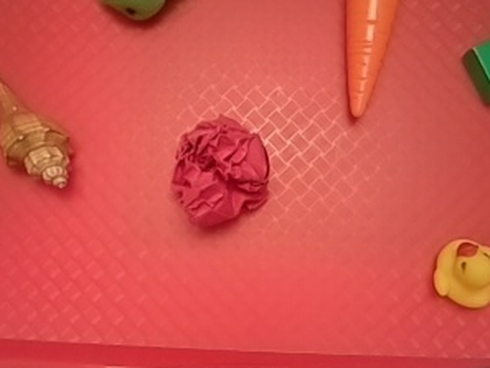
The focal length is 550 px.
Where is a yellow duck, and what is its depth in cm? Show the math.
Location: (469, 274)
Opposite edges: (455, 302), (476, 245)
Apparent size = √((476 - 455)² + (302 - 245)²) = 61 px
Actual size ≈ 2.9 cm
Distance = focal length × actual size / apparent size = 550 × 2.9 / 61 = 26.1 cm
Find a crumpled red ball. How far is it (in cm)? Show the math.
Location: (223, 172)
Opposite edges: (197, 126), (242, 214)
Apparent size = √((242 - 197)² + (214 - 126)²) = 99 px
Actual size ≈ 4.6 cm
Distance = focal length × actual size / apparent size = 550 × 4.6 / 99 = 25.6 cm
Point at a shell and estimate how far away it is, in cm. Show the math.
Location: (28, 132)
Opposite edges: (3, 154), (37, 114)
Apparent size = √((37 - 3)² + (154 - 114)²) = 52 px
Actual size ≈ 2.6 cm
Distance = focal length × actual size / apparent size = 550 × 2.6 / 52 = 27.5 cm
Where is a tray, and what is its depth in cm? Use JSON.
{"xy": [264, 302], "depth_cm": 26.5}
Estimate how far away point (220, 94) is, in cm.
27.5
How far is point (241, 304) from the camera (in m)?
0.265
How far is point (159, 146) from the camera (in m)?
0.274
